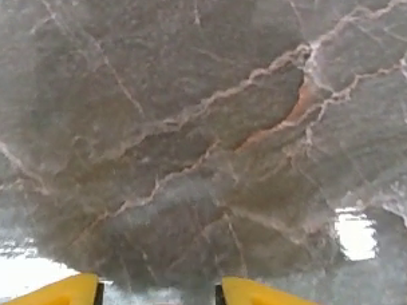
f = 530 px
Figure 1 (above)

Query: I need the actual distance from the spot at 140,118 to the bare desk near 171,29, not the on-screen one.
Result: Taking depth into account, the spot at 140,118 and the bare desk near 171,29 are 0.6 inches apart.
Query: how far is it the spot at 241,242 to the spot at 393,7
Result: The direct distance between the spot at 241,242 and the spot at 393,7 works out to 1.9 inches.
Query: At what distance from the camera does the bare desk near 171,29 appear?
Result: The range from the camera to the bare desk near 171,29 is 3.2 inches.
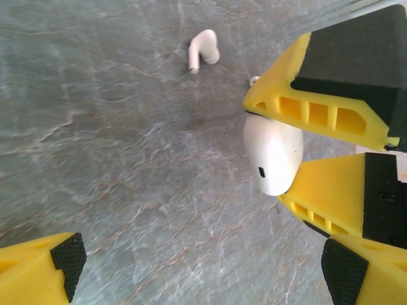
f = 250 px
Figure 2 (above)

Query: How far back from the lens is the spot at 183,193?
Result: Measured from the camera, the spot at 183,193 is 6.3 inches away.
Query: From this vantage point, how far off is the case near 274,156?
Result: The case near 274,156 has a depth from the camera of 4.8 inches.
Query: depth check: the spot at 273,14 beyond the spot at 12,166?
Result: yes
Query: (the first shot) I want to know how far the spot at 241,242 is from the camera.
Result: The range from the camera to the spot at 241,242 is 3.9 inches.
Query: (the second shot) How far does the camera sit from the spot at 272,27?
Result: Measured from the camera, the spot at 272,27 is 10.4 inches away.
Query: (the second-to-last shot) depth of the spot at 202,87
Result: The depth of the spot at 202,87 is 3.4 inches.
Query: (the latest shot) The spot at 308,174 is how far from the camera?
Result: The distance from the camera to the spot at 308,174 comes out to 6.3 inches.
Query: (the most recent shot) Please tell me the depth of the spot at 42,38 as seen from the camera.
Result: The camera is separated from the spot at 42,38 by 4.1 inches.
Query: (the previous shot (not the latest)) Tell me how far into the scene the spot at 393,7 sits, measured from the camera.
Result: The spot at 393,7 is at a depth of 3.2 inches.
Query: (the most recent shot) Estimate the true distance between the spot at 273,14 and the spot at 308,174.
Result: The 3D distance between the spot at 273,14 and the spot at 308,174 comes to 7.8 inches.
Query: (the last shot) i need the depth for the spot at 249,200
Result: Seen from the camera, the spot at 249,200 lies at a depth of 8.5 inches.
